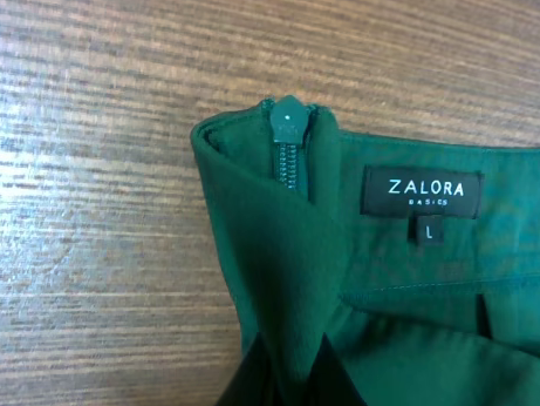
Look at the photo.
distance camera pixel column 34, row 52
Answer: The depth is 10cm.
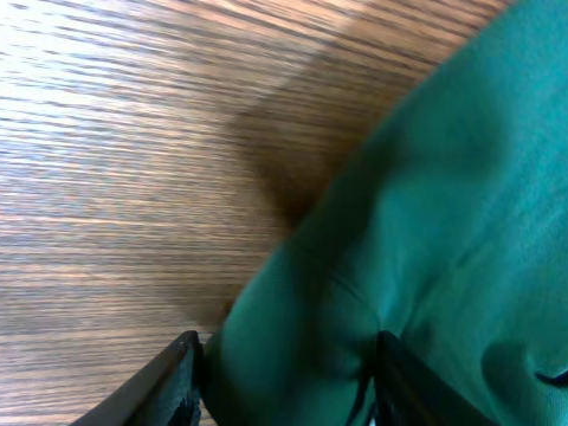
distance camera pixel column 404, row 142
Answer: The depth is 11cm.
